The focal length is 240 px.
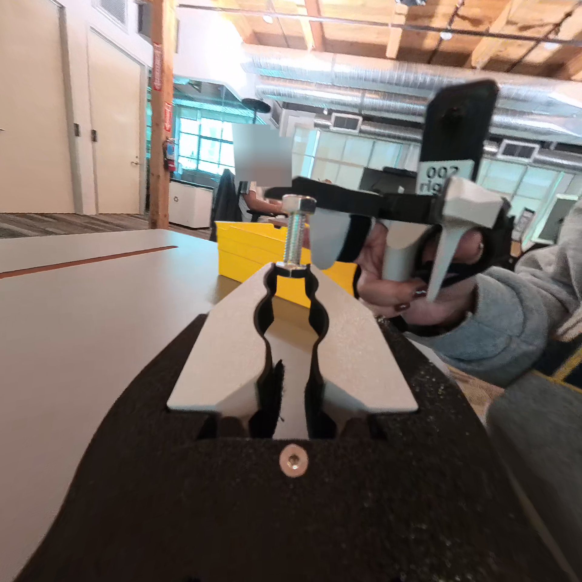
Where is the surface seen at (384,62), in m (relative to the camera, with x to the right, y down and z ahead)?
(1.414, -3.446, 3.679)

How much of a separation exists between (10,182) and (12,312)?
4.22 metres

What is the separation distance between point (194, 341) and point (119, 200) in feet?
17.66

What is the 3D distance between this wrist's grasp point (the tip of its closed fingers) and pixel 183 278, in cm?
35.0

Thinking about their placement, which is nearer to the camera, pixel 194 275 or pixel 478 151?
pixel 478 151

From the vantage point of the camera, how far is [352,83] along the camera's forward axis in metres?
4.02

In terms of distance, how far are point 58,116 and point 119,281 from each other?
450.3 cm

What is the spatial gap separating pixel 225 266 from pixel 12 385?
333 millimetres

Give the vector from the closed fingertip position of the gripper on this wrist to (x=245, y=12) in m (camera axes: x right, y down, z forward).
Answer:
(-0.598, -3.658, 3.066)

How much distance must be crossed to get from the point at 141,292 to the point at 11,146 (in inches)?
166.71

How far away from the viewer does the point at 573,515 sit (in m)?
0.16

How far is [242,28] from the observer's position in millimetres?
3993

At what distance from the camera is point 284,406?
0.21m

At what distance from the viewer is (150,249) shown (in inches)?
22.00

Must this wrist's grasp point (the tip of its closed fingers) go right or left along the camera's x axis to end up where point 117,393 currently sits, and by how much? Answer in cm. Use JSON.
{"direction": "left", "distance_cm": 13.6}

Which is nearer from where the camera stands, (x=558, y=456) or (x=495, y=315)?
(x=558, y=456)

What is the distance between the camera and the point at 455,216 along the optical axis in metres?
0.09

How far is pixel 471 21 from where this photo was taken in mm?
3145

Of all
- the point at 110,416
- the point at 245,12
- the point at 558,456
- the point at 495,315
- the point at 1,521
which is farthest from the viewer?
the point at 245,12

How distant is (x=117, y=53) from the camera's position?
3.59m

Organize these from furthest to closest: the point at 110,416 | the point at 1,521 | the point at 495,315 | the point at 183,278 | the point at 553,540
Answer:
the point at 183,278, the point at 495,315, the point at 553,540, the point at 1,521, the point at 110,416

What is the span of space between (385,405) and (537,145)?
7610 millimetres

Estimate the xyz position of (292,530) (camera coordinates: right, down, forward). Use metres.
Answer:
(0.000, 0.040, 0.041)

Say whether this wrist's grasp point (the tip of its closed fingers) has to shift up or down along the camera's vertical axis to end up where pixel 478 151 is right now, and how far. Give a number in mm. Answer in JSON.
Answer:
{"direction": "up", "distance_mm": 88}

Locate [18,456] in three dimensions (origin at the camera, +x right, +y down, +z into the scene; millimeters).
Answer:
(-155, 94, 139)

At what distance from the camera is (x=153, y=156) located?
318.3 centimetres
